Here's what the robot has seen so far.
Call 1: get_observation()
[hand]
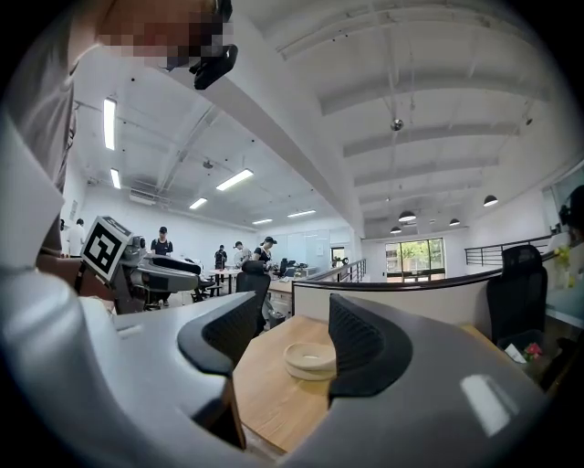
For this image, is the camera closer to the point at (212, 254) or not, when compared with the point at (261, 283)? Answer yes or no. no
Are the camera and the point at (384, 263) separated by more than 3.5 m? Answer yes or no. yes
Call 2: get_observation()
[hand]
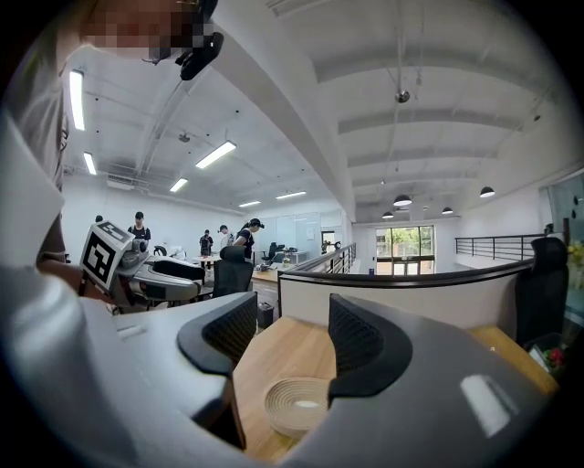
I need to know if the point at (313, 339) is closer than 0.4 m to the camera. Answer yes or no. no
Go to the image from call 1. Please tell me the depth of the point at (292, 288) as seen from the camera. around 1.07 m
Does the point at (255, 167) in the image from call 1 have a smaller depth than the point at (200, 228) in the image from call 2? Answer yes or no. yes
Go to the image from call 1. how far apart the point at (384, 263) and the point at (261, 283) around 7.15 m
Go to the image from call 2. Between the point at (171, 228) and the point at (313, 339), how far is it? around 6.09 m
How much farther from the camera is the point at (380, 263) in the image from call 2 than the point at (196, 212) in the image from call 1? 1.43 m
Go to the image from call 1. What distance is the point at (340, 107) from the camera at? around 1.76 m
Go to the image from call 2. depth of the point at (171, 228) around 4.37 m
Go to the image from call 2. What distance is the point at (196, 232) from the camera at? around 5.21 m
